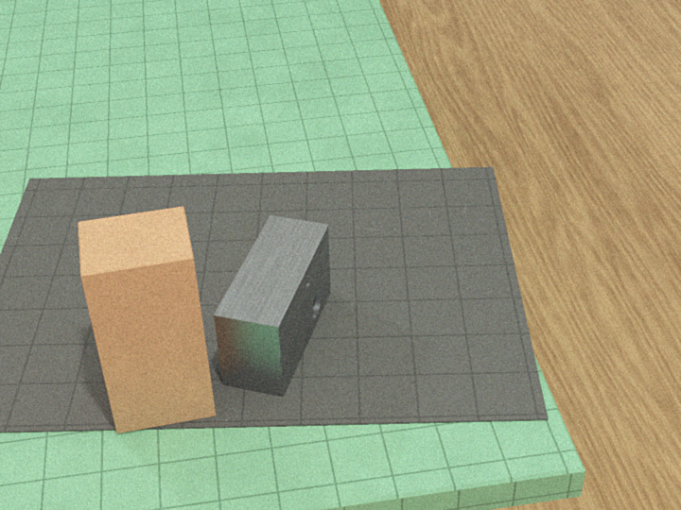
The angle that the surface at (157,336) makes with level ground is 90°.
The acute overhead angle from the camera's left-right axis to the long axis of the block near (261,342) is 74°.
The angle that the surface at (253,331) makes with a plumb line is 0°.
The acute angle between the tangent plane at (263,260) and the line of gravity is 90°.
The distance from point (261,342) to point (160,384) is 7 cm.
